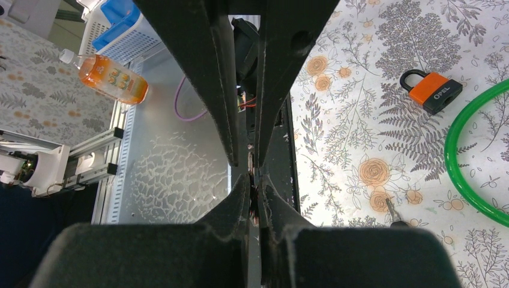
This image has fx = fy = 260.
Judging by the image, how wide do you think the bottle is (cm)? 8.4
